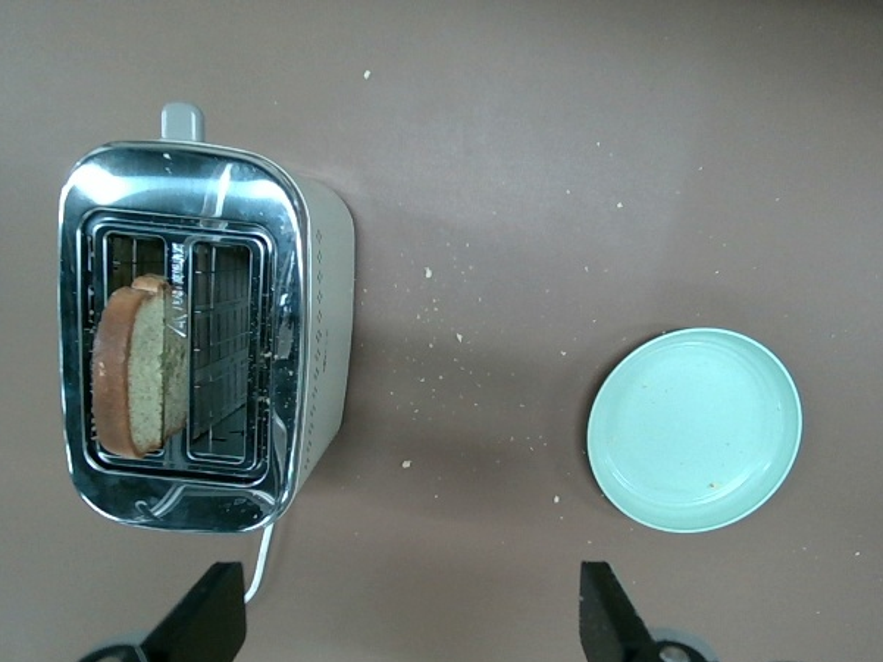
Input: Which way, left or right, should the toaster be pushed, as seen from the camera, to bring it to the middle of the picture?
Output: Right.
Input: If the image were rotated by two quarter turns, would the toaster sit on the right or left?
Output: Right.
